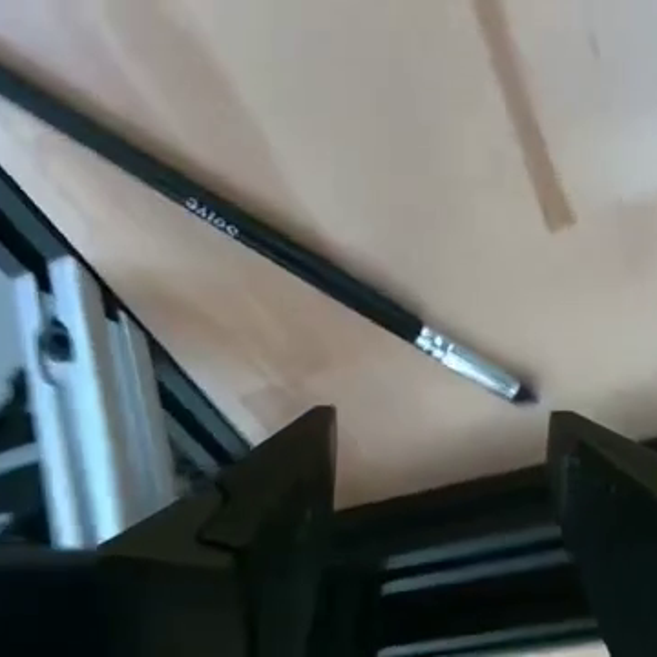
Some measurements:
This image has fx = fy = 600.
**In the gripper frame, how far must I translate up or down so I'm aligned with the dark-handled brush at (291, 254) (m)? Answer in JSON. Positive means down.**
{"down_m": -0.025}

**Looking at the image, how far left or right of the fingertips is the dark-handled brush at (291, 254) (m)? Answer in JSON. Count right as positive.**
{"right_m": -0.033}

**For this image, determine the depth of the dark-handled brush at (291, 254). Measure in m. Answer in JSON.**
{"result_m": 0.133}

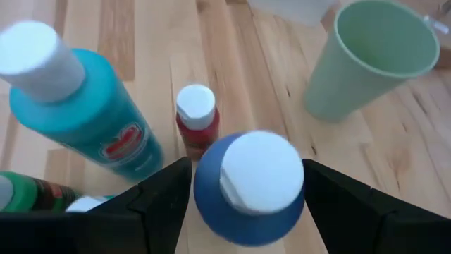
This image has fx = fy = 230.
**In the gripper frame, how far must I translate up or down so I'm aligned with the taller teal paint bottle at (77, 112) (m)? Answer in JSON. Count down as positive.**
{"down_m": -0.025}

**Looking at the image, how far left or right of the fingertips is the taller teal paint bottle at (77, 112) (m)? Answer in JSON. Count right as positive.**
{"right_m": -0.080}

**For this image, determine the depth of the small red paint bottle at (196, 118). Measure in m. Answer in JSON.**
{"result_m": 0.152}

